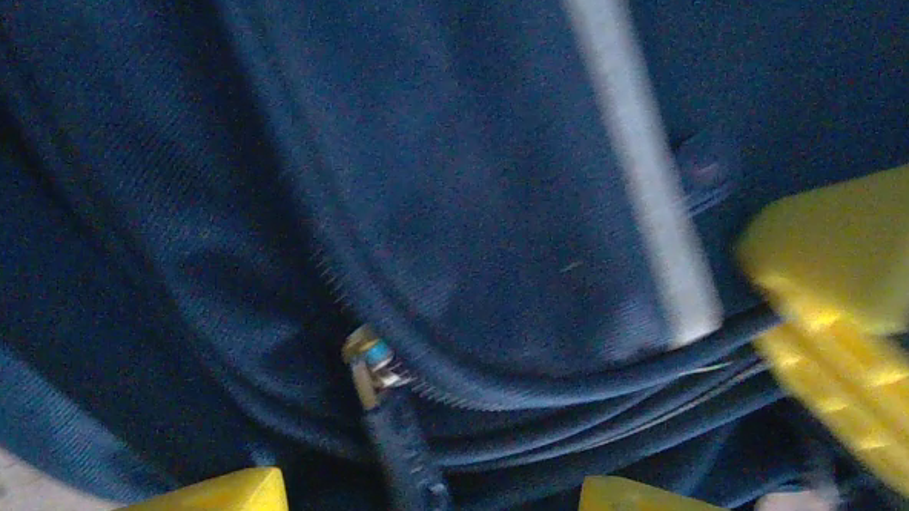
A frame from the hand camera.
Question: Which side of the frame, right or left, is free of the bag at <234, 141>?
Answer: Right

Question: If this photo were flipped top to bottom, which half would the part of the bag at <234, 141> appear in, right or left?
Answer: Left

